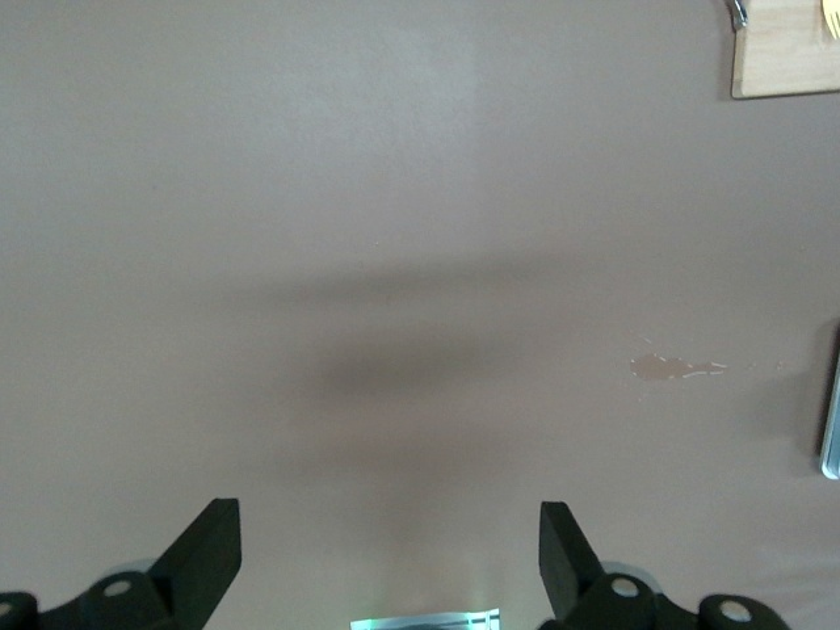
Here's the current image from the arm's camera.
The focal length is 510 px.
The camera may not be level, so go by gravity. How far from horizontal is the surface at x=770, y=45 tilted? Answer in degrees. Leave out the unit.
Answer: 0
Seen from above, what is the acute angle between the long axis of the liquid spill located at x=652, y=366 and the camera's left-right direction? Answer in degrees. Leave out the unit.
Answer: 1
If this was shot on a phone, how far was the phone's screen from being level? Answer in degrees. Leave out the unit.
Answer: 16
